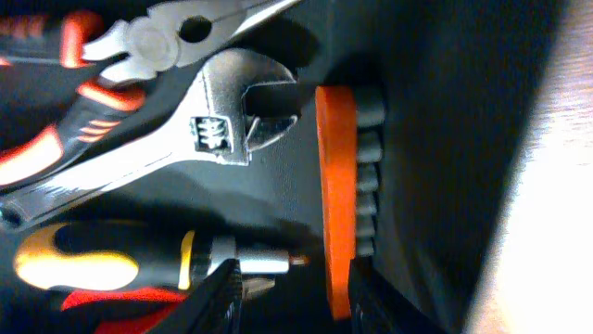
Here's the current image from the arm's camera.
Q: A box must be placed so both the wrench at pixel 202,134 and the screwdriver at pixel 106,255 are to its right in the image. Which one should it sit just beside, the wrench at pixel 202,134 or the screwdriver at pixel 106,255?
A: the screwdriver
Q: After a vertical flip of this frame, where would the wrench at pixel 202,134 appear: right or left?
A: left
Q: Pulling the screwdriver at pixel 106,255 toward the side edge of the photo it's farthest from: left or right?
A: right
